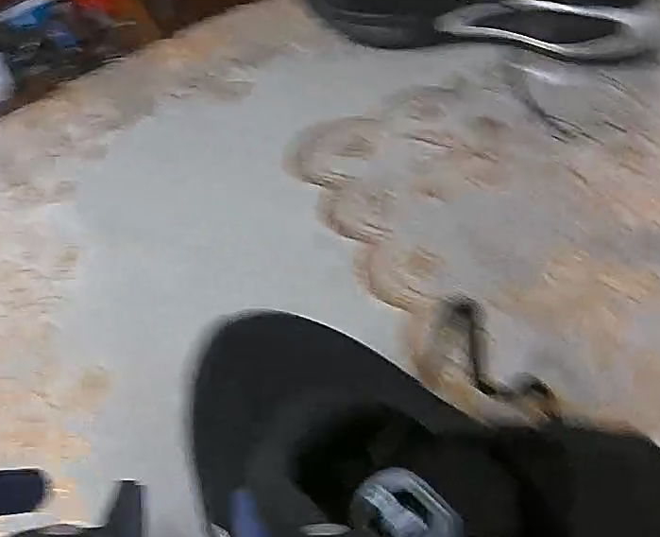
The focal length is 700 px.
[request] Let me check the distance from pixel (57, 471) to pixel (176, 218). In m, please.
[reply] 0.185 meters
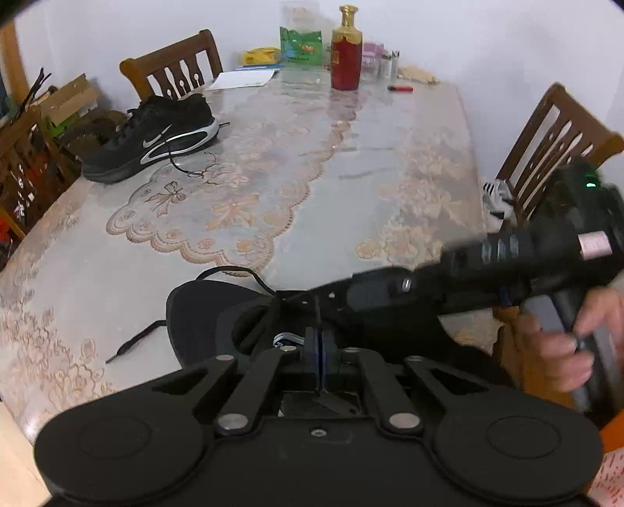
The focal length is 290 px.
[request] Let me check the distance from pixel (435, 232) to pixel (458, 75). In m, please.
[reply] 0.873 meters
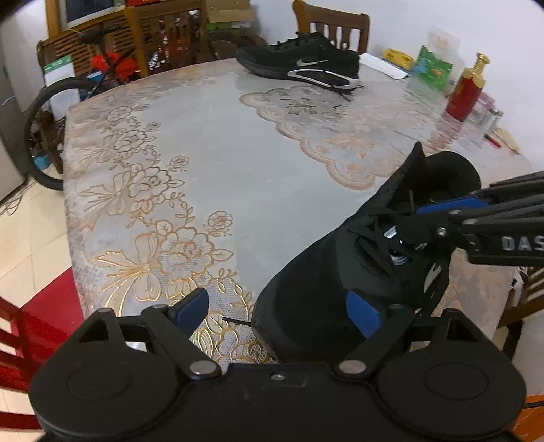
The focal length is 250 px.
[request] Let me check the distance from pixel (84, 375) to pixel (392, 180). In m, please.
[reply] 0.219 meters
